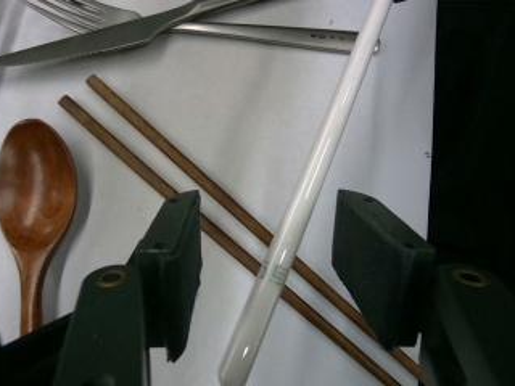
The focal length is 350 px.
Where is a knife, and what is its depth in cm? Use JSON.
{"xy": [108, 41], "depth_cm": 18.8}
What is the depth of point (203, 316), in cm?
16.6
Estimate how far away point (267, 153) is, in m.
0.182
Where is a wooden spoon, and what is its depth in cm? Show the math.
Pixel: (34, 180)
Edges: (0, 226), (68, 226)
Span in pixels = 68 − 0 = 68 px
Physical span ≈ 3.3 cm
Distance = focal length × physical span / span in pixels = 350 × 3.3 / 68 = 17.0 cm
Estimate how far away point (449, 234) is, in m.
0.221
